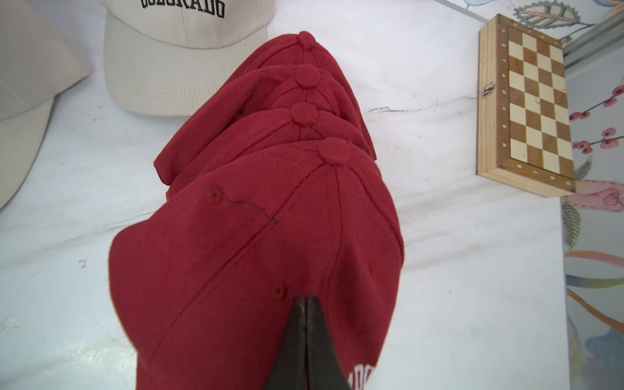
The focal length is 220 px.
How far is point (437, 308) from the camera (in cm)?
25.4
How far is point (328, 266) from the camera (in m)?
0.098
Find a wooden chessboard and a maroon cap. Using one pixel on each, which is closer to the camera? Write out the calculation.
Wooden chessboard: at (523, 138), depth ≈ 29.2 cm
Maroon cap: at (265, 129), depth ≈ 12.5 cm
Compare the depths: 12.5 < 29.2
Answer: maroon cap
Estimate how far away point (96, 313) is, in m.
0.192
